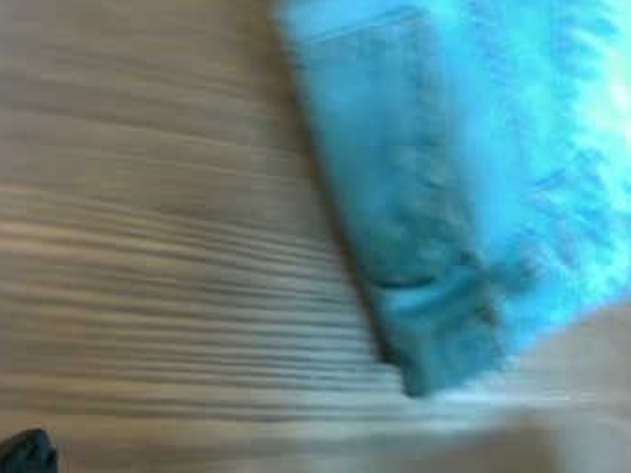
[request] By what amount is pixel <498, 380> deeper than pixel <373, 294> in cm? A rough figure will do. Just the number.
[reply] 10
[request] Looking at this photo, what's the depth of pixel <487, 2> in cm? A rough figure will do. Just the number.
[reply] 25
[request] What's the straight distance from pixel <366, 178> over to pixel <293, 169> in cm? A rough figure will do. Just the number.
[reply] 4
